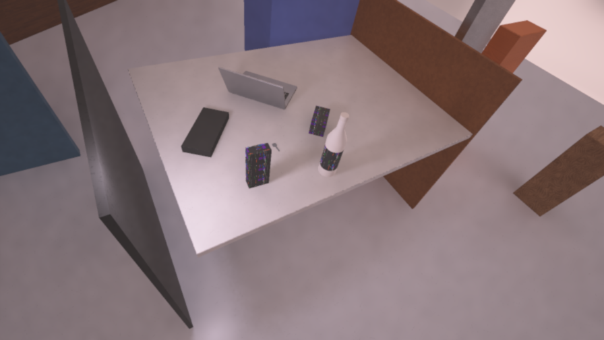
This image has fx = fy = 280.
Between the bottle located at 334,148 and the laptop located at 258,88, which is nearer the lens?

the bottle

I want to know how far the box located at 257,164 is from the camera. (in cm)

100 centimeters

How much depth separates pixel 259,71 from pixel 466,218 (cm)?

50 centimeters

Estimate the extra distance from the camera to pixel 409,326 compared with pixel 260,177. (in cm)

51 centimeters

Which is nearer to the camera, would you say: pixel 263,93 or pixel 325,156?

pixel 325,156

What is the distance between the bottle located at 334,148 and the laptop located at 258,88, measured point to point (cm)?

50 centimeters

